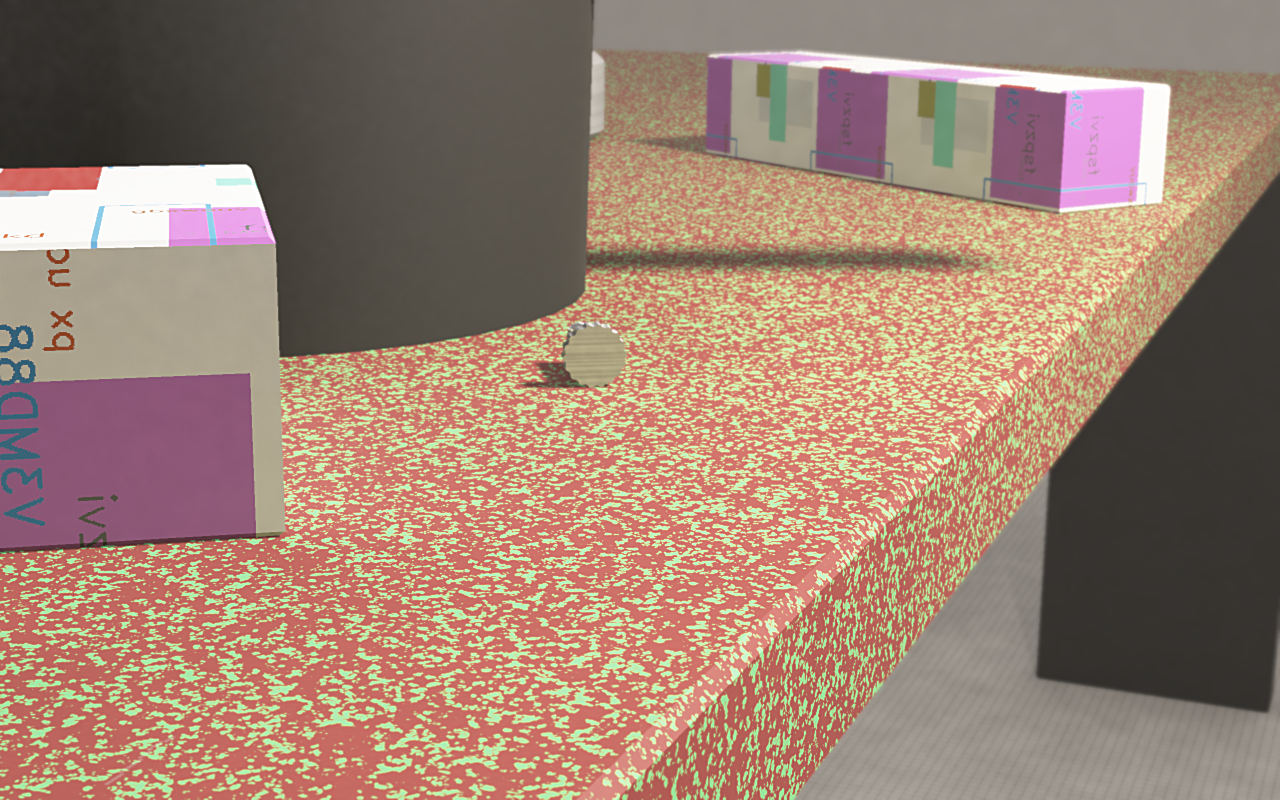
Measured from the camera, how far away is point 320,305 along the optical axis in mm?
385

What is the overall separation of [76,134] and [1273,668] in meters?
2.298

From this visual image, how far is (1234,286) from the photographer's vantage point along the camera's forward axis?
2357mm

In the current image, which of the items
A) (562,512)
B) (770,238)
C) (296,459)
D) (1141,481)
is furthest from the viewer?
(1141,481)

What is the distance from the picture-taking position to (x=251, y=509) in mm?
270

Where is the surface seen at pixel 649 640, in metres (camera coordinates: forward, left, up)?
(0.234, -0.001, -0.029)

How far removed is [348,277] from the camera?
1.267 feet

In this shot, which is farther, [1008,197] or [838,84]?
[838,84]

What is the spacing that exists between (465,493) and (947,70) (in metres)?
0.410

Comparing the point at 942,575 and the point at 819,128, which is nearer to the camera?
the point at 942,575

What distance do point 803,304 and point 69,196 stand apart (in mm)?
193

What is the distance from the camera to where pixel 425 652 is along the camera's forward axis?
230mm

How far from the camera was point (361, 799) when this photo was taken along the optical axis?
0.191 m

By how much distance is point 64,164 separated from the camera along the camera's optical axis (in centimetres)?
37.3

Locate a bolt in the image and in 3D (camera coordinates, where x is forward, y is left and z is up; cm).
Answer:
[593, 353], at (36.1, 0.9, 0.9)

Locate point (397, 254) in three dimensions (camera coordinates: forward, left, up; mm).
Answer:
(390, 49, 29)

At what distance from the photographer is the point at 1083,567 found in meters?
2.504

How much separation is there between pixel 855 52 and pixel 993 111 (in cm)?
352.9
